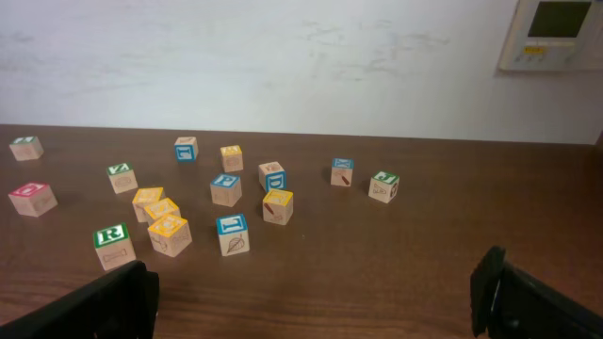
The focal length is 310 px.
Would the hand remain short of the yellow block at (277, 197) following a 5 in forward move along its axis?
yes
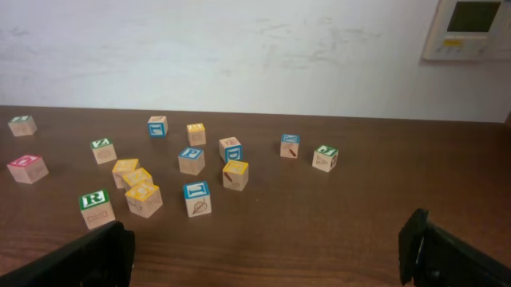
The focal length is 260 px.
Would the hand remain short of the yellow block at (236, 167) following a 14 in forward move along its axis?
no
